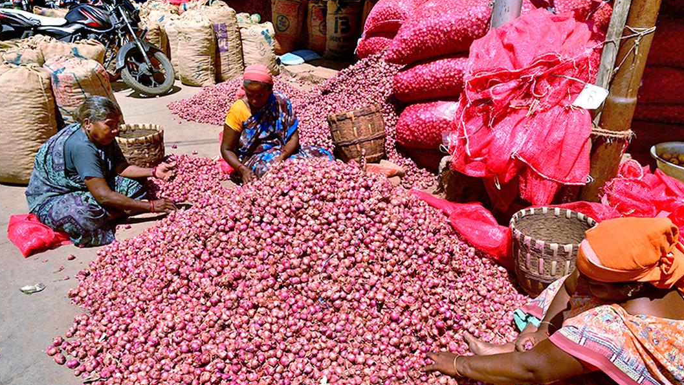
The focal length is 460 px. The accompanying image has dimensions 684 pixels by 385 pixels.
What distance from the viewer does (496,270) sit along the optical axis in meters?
2.66

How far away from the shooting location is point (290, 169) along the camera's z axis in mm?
2603

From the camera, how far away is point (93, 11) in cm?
610

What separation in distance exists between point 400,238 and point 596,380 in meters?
1.06

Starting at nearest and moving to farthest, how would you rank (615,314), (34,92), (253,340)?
(615,314), (253,340), (34,92)

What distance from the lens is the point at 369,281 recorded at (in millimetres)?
2203

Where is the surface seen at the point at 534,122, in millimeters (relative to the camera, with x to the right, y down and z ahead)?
(1172, -426, 2845)

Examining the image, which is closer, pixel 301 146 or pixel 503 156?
pixel 503 156

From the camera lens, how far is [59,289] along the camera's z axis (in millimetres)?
2553

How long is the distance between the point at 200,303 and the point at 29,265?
4.39 ft

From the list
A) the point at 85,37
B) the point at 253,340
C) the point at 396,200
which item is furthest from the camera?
the point at 85,37

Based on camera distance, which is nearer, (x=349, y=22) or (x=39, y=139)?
(x=39, y=139)

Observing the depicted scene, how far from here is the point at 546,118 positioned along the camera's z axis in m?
2.83

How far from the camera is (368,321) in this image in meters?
2.11

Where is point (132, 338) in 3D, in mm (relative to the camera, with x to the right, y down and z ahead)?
(-959, 668, 2109)

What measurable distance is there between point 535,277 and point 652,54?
2394 mm

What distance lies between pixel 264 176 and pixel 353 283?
33.9 inches

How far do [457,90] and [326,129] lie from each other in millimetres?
1334

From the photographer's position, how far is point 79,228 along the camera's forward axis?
9.41 feet

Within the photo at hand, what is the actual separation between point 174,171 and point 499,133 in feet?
8.01

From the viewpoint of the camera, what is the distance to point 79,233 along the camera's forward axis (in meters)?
2.90

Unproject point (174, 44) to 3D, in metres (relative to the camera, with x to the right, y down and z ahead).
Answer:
(-2.36, -2.09, 6.54)

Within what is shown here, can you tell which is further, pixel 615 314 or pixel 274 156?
pixel 274 156
